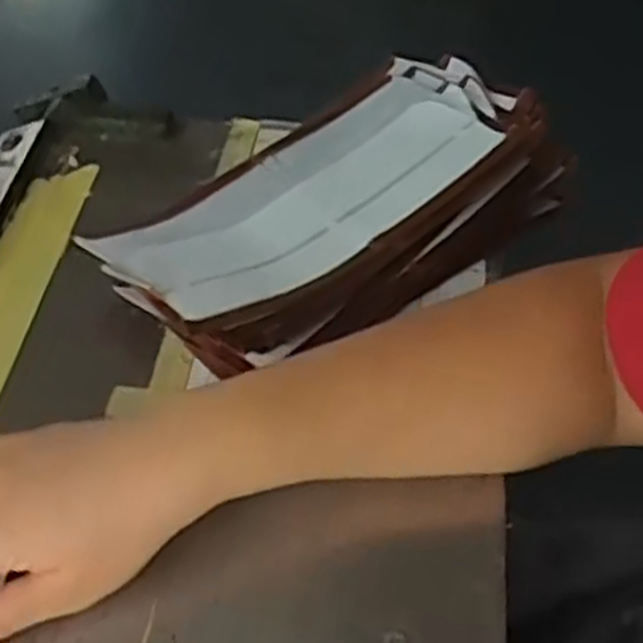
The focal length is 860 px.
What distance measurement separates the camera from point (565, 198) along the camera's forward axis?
0.50 m

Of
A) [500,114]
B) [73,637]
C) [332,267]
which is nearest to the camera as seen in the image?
[73,637]

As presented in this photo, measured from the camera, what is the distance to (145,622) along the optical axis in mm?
343

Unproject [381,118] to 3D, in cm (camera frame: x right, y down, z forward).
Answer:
(3.5, -11.8, 49.9)

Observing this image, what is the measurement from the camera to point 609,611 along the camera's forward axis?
491mm

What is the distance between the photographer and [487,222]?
465mm

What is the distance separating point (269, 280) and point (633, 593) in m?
0.28

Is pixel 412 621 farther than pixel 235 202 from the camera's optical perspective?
No

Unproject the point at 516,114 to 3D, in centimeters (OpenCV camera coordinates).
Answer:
(10.6, -11.3, 47.2)

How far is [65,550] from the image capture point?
324 millimetres

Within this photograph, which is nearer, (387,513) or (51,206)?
(387,513)

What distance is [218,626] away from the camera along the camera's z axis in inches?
13.58

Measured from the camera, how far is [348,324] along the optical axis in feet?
1.38

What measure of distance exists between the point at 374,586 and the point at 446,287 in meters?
0.17

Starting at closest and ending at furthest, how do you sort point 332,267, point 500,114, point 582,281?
point 582,281, point 332,267, point 500,114

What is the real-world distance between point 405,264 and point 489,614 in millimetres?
176

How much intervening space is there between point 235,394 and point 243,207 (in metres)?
0.16

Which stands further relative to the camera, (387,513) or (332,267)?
(332,267)

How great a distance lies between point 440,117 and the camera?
0.49 m

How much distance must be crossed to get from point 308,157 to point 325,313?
0.11 meters

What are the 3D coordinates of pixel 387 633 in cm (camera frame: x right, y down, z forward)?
(2.7, 12.5, 34.4)

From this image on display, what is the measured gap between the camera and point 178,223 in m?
0.45

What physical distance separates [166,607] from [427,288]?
0.680 ft
